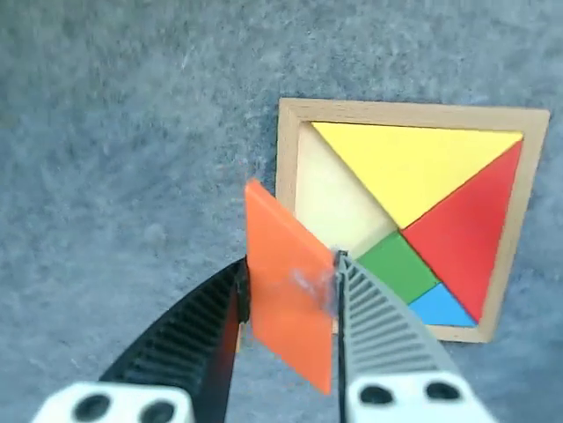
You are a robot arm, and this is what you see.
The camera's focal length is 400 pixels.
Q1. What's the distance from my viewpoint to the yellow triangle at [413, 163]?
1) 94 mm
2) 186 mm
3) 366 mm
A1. 2

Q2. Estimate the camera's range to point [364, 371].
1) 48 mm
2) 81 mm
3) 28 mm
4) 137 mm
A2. 2

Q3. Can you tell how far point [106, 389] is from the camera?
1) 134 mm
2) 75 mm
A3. 2

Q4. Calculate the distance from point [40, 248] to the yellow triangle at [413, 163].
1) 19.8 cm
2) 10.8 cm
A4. 1

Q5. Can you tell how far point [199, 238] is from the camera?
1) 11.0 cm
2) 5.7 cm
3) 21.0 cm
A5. 3

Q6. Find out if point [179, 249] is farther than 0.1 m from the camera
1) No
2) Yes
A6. 2

